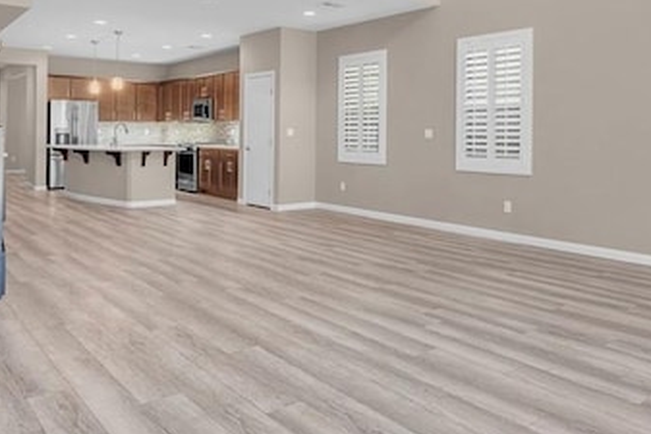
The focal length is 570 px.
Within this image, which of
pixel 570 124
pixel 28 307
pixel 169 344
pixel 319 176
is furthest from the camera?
pixel 319 176

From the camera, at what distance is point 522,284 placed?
4.39m

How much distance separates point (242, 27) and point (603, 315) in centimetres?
613

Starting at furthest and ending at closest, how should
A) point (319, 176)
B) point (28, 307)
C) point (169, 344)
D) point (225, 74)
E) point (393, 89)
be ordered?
1. point (225, 74)
2. point (319, 176)
3. point (393, 89)
4. point (28, 307)
5. point (169, 344)

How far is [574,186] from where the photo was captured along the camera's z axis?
5.53m

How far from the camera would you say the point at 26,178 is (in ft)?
37.6

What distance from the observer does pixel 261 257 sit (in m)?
5.15

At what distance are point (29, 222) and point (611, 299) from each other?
6057mm

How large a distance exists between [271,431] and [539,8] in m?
5.01

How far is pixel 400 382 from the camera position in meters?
2.66

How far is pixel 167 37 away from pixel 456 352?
7.35 m

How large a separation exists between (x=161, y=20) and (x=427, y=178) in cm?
404

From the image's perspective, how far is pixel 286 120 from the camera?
8183mm

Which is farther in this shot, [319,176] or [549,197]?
[319,176]

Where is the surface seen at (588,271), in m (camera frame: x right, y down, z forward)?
(2.17, 0.42, 4.88)

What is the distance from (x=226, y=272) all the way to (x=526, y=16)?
394cm

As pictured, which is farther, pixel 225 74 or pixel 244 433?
pixel 225 74

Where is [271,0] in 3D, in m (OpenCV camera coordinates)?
(-0.61, -2.46, 6.25)

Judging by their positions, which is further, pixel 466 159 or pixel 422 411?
pixel 466 159

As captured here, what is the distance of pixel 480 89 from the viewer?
20.4 feet

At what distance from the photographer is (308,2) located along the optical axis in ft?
20.8

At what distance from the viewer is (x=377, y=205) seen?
7618 mm

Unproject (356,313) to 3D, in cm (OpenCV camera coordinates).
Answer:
(19, 57, 362)
